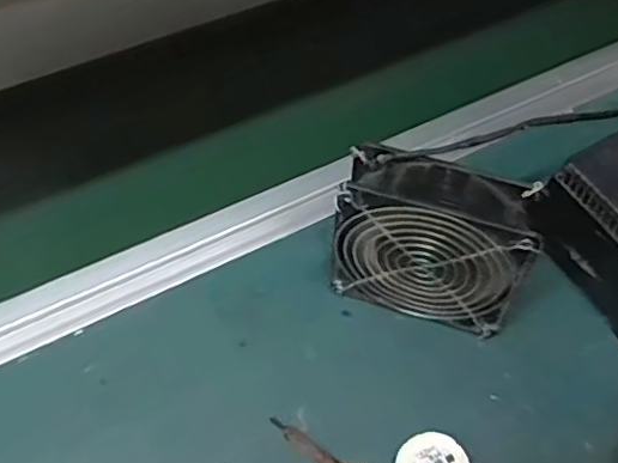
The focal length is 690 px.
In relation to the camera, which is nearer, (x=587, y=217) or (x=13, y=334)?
(x=587, y=217)

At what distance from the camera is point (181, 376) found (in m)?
0.47

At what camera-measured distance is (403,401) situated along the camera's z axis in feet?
1.52

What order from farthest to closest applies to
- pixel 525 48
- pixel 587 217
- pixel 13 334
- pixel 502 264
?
pixel 525 48 > pixel 13 334 > pixel 587 217 > pixel 502 264

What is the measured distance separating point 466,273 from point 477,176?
0.06 m

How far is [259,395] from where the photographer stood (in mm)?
456

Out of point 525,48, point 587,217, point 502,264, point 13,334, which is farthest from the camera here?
point 525,48

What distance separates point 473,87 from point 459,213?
12.55 inches

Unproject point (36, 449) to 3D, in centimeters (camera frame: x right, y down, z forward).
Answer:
(-17.2, 13.8, 44.4)

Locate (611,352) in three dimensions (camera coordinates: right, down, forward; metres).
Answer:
(0.209, 0.083, 0.473)

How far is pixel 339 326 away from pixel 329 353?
0.02 m

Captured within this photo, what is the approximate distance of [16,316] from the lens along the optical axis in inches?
20.67

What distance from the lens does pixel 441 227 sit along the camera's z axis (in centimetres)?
40.4

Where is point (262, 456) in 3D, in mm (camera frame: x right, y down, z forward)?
(-28, 140, 434)

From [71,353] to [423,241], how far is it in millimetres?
249

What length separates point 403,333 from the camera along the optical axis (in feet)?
1.58

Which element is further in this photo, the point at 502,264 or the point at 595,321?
the point at 595,321

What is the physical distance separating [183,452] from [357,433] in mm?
111

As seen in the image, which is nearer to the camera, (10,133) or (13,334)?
(13,334)

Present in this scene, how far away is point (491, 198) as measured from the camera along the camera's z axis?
40.1 centimetres

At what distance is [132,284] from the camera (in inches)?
20.33

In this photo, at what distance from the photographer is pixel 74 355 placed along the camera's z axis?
474 millimetres

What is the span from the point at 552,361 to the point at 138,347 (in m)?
0.28
